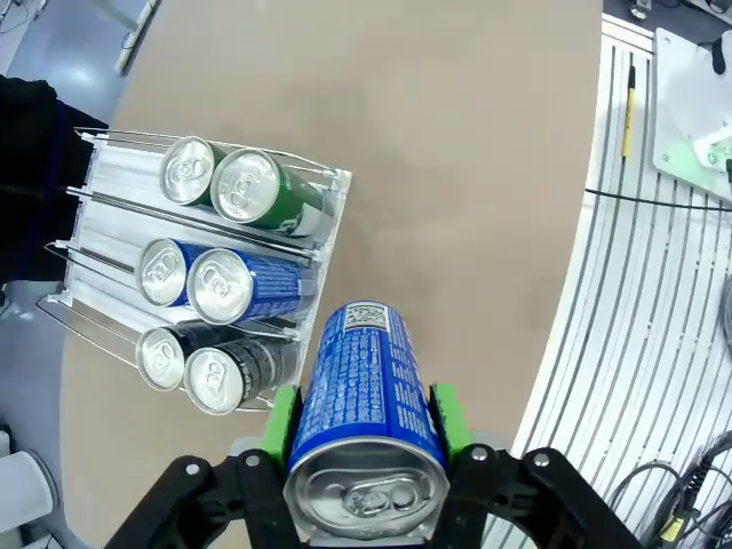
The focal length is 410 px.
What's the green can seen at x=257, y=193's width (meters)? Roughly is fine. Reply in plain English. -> A gripper closing on the green can seen at x=257, y=193 needs an opening of about 0.05 m.
